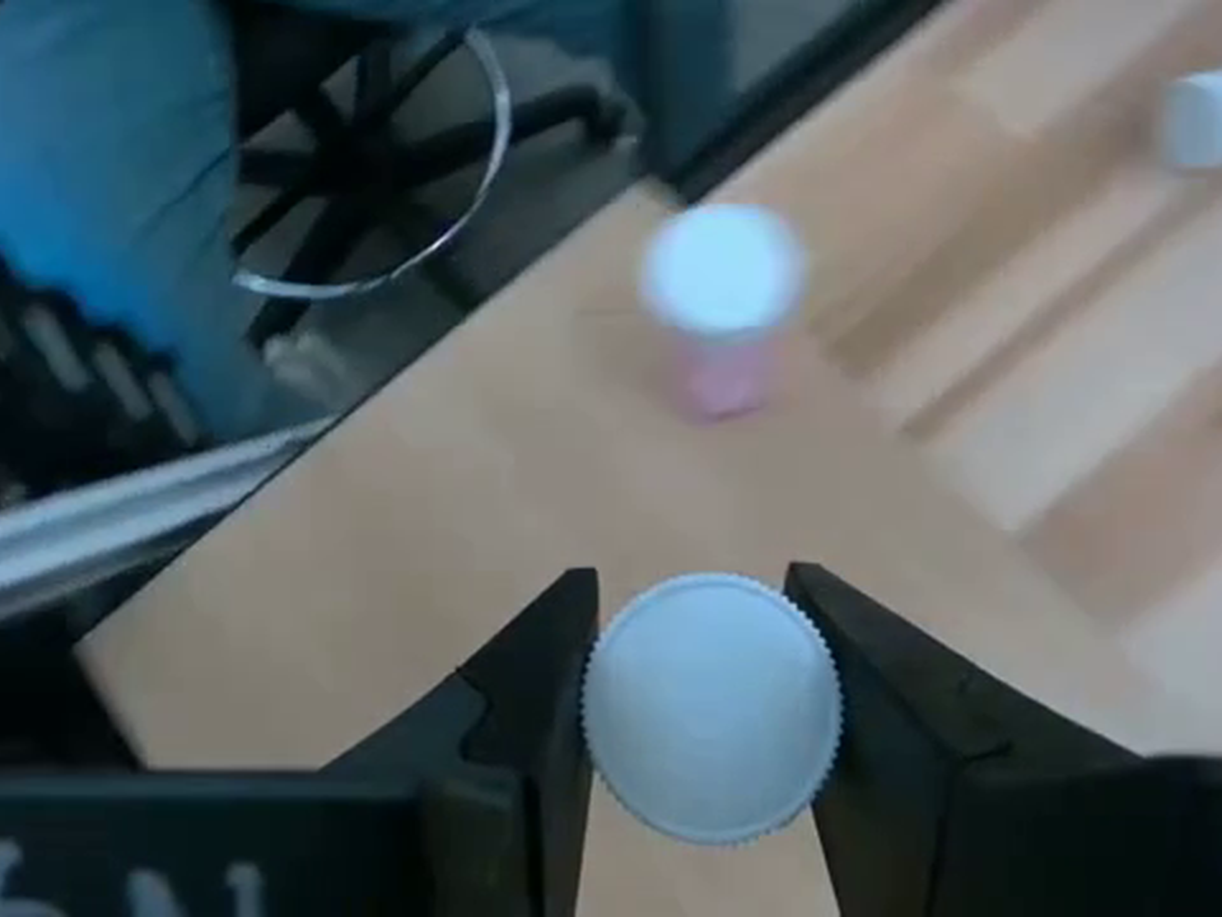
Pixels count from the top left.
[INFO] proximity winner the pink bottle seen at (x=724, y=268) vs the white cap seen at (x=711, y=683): The white cap.
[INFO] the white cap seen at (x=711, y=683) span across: 2.6 cm.
